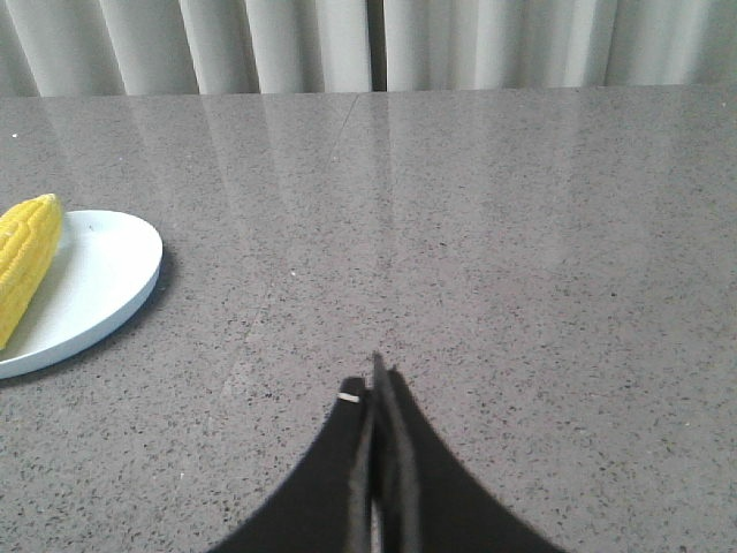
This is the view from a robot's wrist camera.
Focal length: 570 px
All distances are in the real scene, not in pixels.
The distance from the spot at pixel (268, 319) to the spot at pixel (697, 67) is 0.625 m.
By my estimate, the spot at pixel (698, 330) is 0.346 m from the camera.
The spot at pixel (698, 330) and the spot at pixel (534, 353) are 0.101 m apart.
